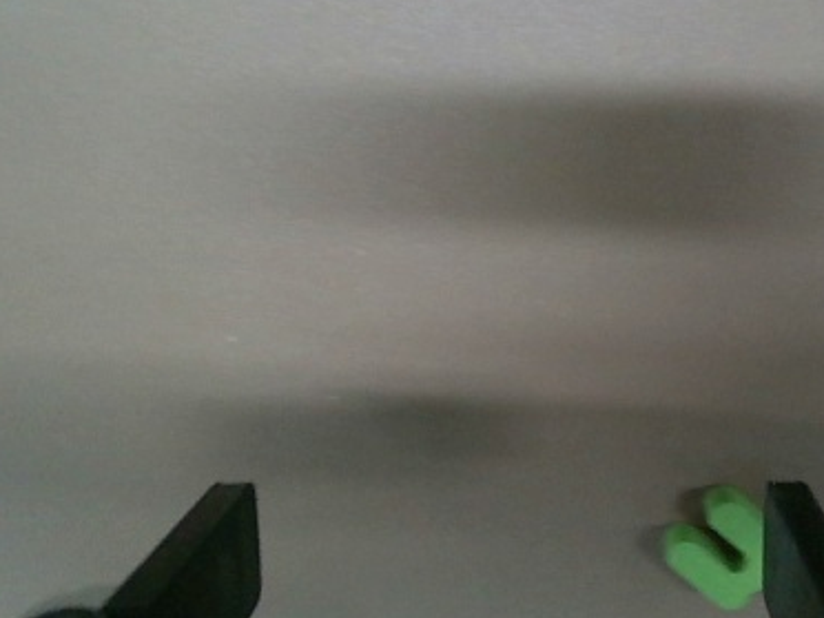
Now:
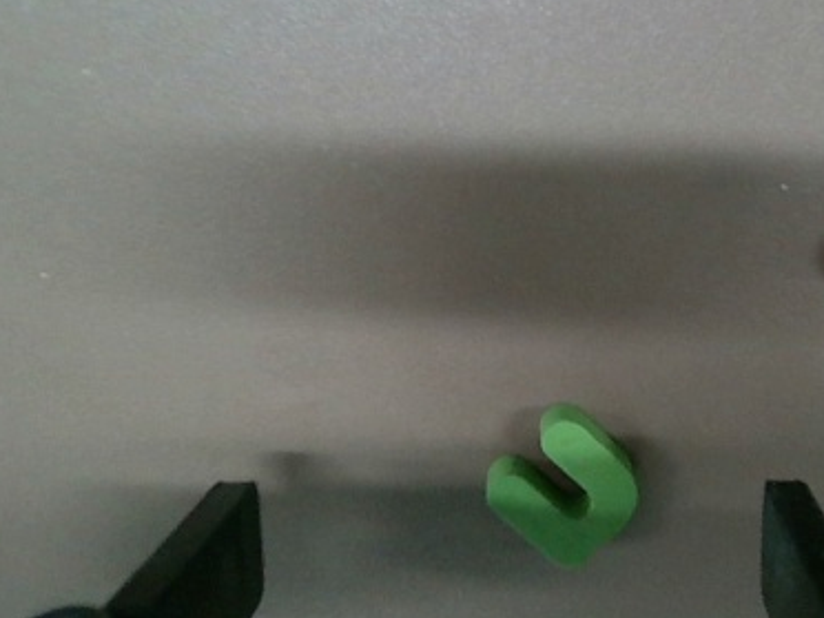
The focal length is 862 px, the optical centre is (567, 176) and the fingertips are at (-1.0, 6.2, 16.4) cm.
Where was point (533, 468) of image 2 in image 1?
[700, 534]
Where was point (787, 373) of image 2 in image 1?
out of view
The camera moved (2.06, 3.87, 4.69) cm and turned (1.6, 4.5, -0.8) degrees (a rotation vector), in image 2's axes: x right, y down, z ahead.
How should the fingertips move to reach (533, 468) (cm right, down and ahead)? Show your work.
Match in image 1: (700, 534)
Lens distortion: small
Without the rotation = (700, 534) rotated by (-1.6, -4.5, 0.8) degrees = (627, 561)
Shift in x = 627 - 533 = 94 px
Pixels from centre = 627 - 567 = 60 px
Depth = (focal length * move right - pixels from centre * move ahead) / shift = (862 * 2.06 - 60 * 4.69) / 94 = (1775.72 - 281.4) / 94 = 1494.32 / 94 = 15.9 cm
Right of the camera = (x - centre x) * depth / focal length = (533 - 567) * 15.9 / 862 = -0.6 cm
Down from the camera = (y - centre y) * depth / focal length = (468 - 176) * 15.9 / 862 = 5.4 cm
From the fingertips = (right, down, depth) - fingertips = (-0.6, 5.4, 15.9) - (-1.0, 6.2, 16.4) = (0.4, -0.8, -0.5) cm
Would the fingertips close on that exact spot? yes
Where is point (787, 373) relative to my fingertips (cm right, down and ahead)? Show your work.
Match in image 1: out of view, so can't triangulate
Depth by eye ~ 16.4 cm
Right of the camera = (x - centre x) * depth / focal length = (787 - 567) * 16.4 / 862 = 4.2 cm
Down from the camera = (y - centre y) * depth / focal length = (373 - 176) * 16.4 / 862 = 3.7 cm
From the fingertips = (right, down, depth) - fingertips = (4.2, 3.7, 16.4) - (-1.0, 6.2, 16.4) = (5.2, -2.5, 0.0) cm
Would the fingertips close on that exact spot? no
